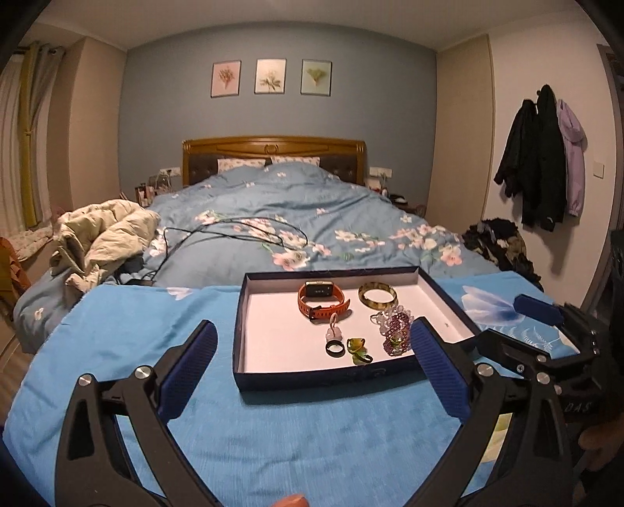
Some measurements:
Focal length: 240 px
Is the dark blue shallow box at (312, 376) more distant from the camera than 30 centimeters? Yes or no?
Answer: no
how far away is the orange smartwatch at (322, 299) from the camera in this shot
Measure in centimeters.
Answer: Approximately 35.5 centimeters.
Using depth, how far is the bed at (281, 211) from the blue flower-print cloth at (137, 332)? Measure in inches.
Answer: About 36.0 inches.
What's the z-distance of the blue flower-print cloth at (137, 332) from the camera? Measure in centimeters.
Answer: I'd estimate 24.3 centimeters.
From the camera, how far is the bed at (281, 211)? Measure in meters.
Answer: That's 1.104 meters.
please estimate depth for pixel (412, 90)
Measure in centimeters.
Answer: It's about 203.1 centimeters away.
